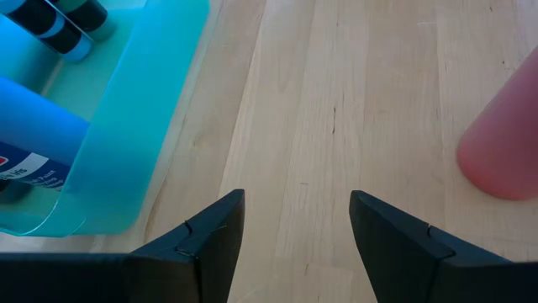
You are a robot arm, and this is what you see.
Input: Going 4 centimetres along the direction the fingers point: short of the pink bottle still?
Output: nope
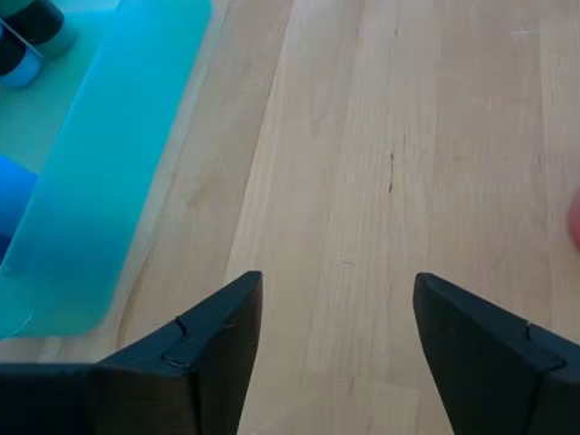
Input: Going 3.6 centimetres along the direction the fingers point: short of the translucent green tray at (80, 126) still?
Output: yep
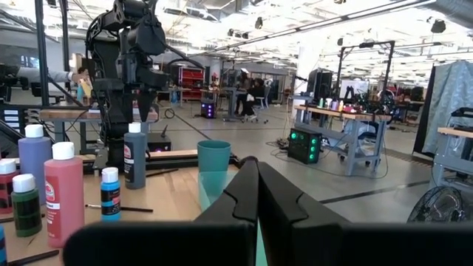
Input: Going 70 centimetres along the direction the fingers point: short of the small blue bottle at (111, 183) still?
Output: nope
